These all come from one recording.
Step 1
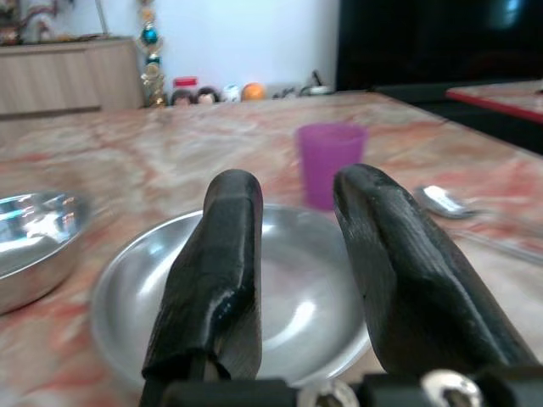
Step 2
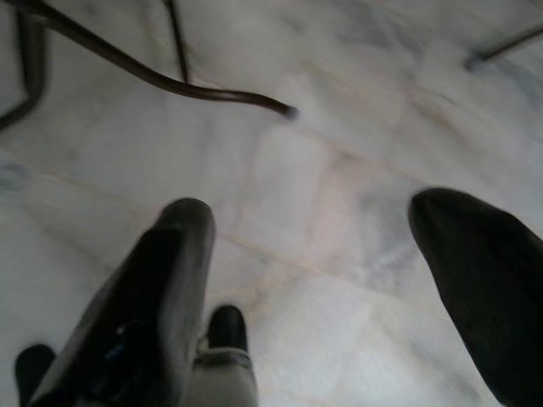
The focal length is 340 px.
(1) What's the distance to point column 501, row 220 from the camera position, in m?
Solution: Roughly 0.072 m
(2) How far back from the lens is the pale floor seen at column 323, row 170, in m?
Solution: Roughly 0.712 m
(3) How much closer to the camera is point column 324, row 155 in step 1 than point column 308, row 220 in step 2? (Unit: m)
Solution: 0.372 m
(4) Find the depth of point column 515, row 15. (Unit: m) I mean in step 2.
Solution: Roughly 0.839 m
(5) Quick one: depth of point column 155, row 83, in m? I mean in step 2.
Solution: Roughly 0.522 m
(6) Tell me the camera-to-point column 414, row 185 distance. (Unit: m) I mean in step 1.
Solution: Roughly 0.391 m
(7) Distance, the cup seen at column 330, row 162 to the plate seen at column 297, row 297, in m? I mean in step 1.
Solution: Roughly 0.136 m
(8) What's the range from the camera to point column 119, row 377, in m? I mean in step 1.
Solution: Roughly 0.167 m
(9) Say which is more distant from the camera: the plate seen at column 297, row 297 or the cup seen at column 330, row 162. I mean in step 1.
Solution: The cup
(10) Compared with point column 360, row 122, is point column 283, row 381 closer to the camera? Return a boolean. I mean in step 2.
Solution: True
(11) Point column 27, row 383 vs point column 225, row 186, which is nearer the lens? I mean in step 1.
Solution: Point column 225, row 186
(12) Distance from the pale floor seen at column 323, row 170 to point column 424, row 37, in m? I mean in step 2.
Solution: Roughly 0.441 m
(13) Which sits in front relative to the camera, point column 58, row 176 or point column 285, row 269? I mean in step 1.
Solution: Point column 285, row 269
